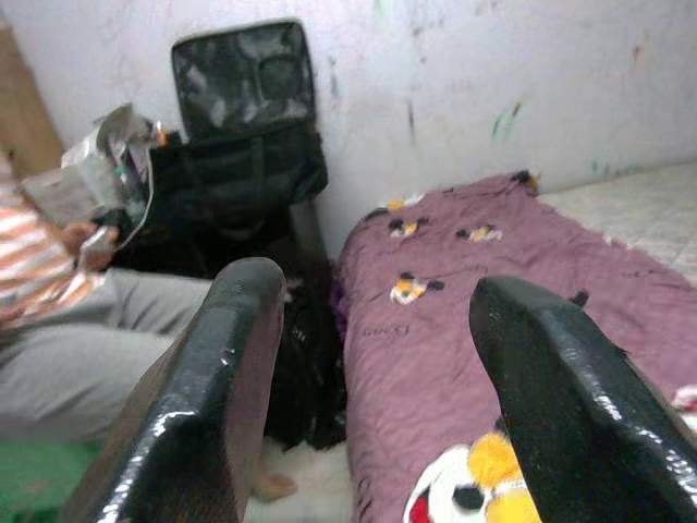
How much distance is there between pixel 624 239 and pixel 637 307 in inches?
14.86

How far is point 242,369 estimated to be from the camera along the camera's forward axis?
0.214 feet

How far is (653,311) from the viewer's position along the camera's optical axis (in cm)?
73.4

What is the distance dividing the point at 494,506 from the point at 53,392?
639mm

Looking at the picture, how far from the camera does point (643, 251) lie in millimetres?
982

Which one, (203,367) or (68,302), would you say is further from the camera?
(68,302)

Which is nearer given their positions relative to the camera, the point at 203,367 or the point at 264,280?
the point at 203,367

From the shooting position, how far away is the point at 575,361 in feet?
0.211

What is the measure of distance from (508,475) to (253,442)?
0.524 m

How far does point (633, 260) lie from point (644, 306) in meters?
0.201

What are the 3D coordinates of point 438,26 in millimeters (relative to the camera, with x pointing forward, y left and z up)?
(1396, -276, 743)

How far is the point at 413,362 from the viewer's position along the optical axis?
78.3cm

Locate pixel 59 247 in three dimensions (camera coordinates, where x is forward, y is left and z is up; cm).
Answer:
(85.3, 56.2, 2.7)

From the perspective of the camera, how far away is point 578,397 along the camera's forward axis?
0.062 m

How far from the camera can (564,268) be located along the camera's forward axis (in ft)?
3.117

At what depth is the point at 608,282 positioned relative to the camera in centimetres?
86.0

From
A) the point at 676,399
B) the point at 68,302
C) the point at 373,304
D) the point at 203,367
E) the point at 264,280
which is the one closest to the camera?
the point at 203,367

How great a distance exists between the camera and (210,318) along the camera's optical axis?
0.071m

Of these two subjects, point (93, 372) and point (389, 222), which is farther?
point (389, 222)

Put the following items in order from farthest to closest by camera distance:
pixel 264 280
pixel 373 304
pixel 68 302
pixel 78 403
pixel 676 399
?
pixel 373 304
pixel 68 302
pixel 78 403
pixel 676 399
pixel 264 280

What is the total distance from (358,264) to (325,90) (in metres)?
0.609

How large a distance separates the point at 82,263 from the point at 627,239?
1224 mm

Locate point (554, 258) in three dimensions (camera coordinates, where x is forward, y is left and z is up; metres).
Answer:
(1.005, -0.463, 0.007)
